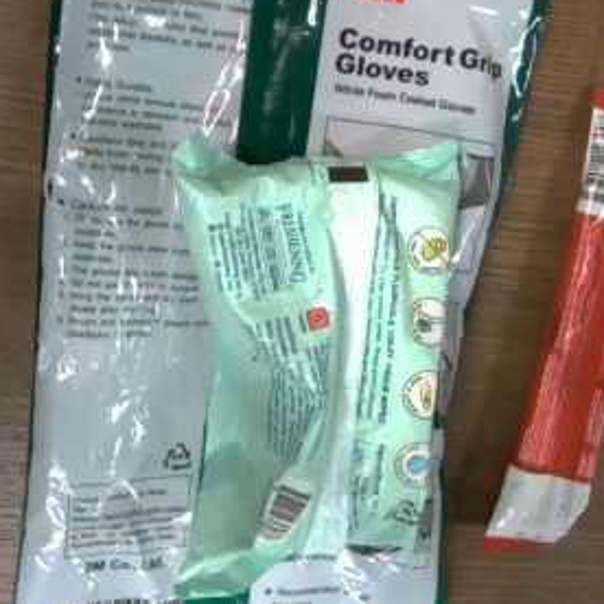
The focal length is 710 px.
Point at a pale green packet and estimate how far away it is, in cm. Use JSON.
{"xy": [316, 233], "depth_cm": 18.0}
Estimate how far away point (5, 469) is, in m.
0.09
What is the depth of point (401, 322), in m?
0.19
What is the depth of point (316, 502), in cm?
18.6
